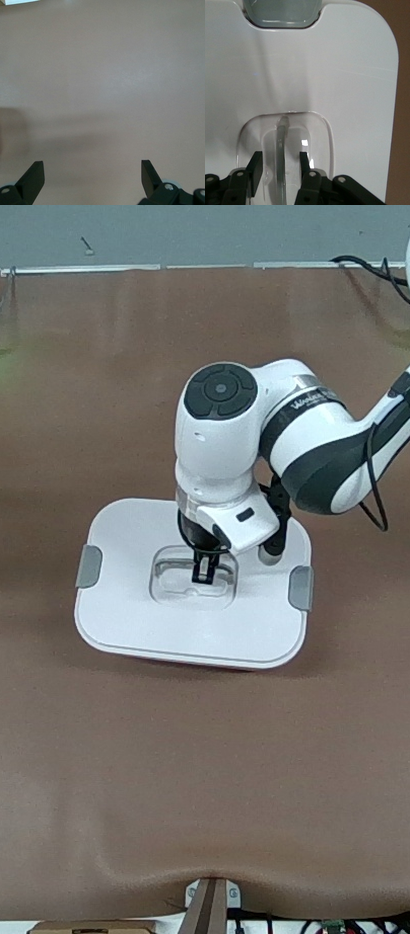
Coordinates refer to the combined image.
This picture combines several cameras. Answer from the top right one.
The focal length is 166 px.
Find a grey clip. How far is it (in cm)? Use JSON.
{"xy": [281, 13], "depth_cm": 20.4}
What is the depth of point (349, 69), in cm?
23.2
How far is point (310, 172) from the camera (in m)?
0.12
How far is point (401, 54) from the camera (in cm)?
26.0
